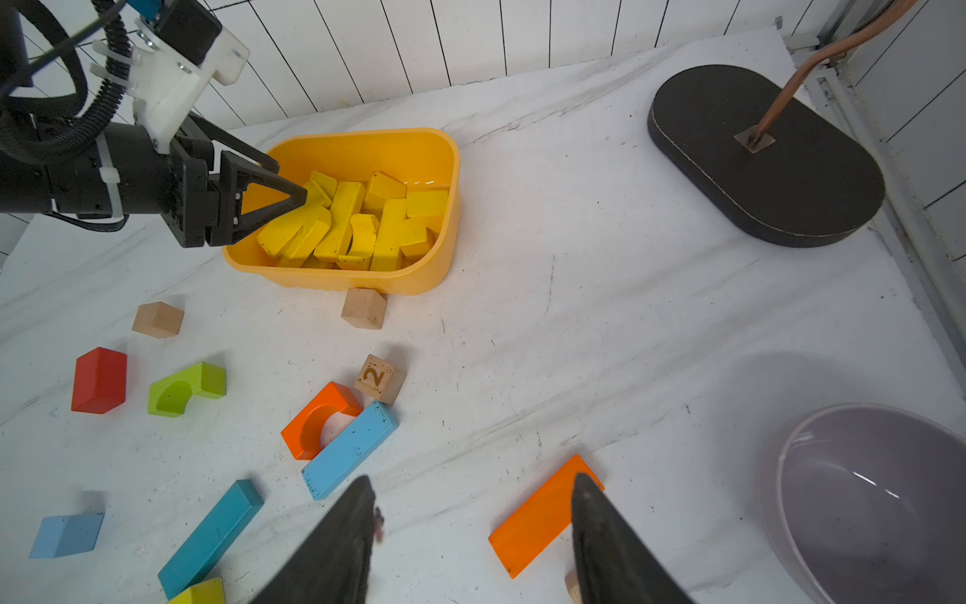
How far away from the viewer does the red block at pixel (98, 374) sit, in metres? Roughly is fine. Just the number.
0.37
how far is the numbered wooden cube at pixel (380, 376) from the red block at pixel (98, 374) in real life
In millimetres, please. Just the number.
332
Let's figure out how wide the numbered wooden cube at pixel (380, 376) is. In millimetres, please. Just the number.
38
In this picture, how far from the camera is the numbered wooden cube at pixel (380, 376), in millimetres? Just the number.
298
